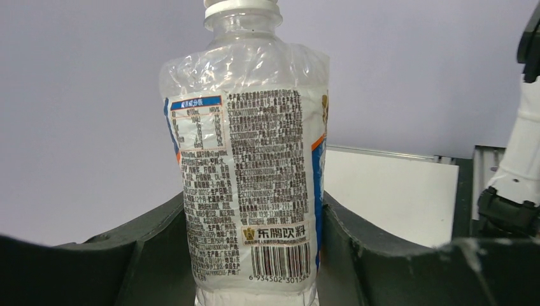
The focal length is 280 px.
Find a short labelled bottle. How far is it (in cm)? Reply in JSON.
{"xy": [244, 90], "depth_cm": 8.3}
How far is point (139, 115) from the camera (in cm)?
70.4
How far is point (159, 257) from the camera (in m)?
0.079
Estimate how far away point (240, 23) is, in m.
0.094
